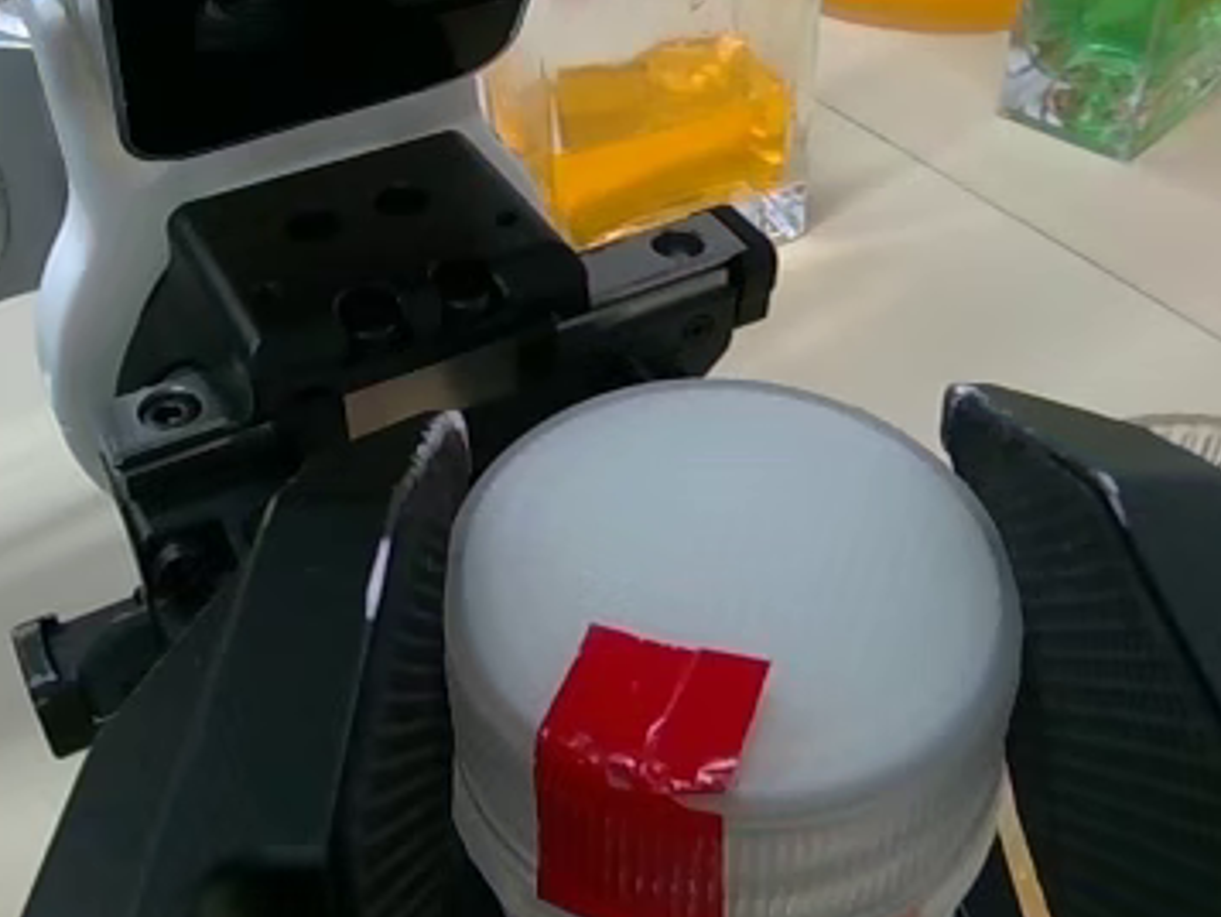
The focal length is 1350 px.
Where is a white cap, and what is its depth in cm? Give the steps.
Position in the image: (696, 514)
Opposite edges: (453, 692), (1014, 692)
Apparent size = 1014 - 453 = 561 px
Real size ~ 3.3 cm
Distance from the camera = focal length * real size / apparent size = 1350 * 3.3 / 561 = 7.9 cm
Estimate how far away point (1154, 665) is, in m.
0.067
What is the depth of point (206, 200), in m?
0.142
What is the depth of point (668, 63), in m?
0.394
